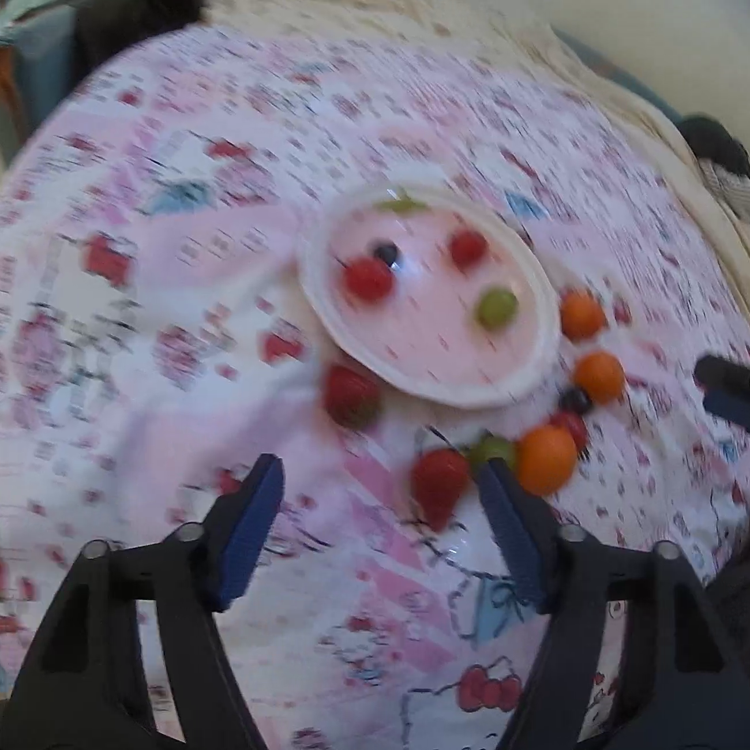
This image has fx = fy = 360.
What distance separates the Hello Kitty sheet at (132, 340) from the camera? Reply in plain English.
Its depth is about 7.1 inches.

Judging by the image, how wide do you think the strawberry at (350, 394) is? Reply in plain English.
Looks like 1.3 inches.

